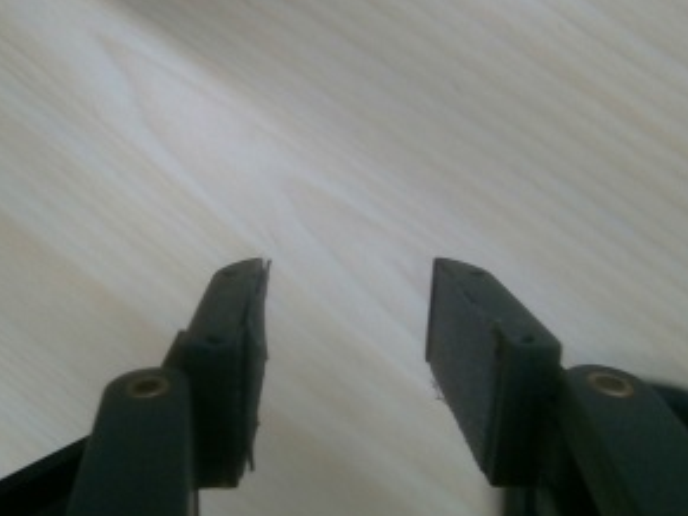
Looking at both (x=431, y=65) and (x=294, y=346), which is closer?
(x=294, y=346)

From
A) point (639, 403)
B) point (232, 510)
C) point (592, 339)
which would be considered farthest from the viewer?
point (592, 339)

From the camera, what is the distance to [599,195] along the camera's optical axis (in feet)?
0.625

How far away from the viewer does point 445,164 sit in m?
0.190

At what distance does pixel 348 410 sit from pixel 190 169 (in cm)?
9.9

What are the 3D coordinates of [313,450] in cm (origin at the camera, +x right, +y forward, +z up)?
(-1.0, 16.7, -6.3)

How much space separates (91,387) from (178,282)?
0.044 m

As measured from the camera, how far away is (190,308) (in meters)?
0.169

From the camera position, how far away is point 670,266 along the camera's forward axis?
0.622 feet

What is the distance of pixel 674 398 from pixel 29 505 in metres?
0.194

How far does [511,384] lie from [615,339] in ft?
0.424

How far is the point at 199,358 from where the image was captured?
0.071m

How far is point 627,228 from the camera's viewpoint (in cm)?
19.0

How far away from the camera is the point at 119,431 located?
0.191 feet

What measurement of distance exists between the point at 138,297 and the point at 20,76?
0.092 metres

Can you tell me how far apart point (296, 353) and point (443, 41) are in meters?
0.128

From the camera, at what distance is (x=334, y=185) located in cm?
18.3

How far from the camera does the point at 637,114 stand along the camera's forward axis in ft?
0.649

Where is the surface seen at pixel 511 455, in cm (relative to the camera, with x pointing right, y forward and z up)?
(2.5, 7.8, -2.9)

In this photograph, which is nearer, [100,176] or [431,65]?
[100,176]

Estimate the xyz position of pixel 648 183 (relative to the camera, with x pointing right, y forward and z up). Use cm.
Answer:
(10.9, 19.4, 2.7)

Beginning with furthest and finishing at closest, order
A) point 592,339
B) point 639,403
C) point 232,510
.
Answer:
point 592,339 > point 232,510 > point 639,403

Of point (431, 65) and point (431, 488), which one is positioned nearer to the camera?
point (431, 488)
